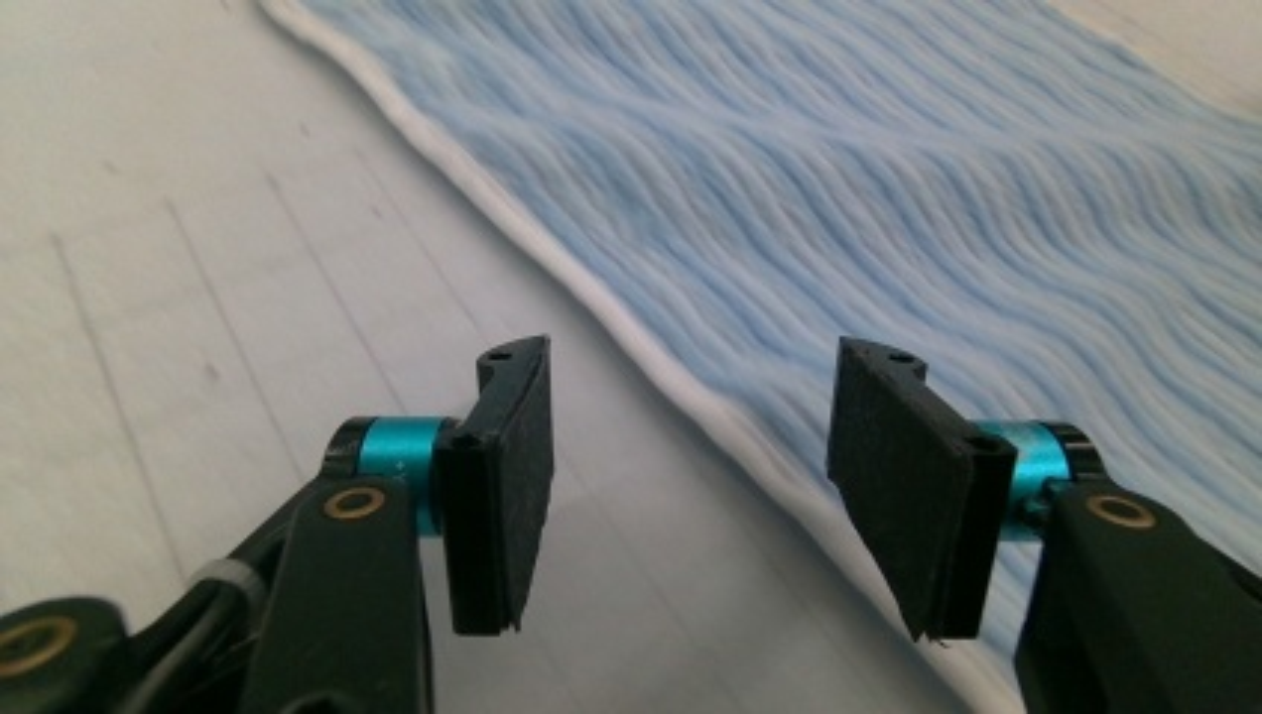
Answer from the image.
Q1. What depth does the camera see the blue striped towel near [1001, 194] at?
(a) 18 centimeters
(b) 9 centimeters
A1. (a)

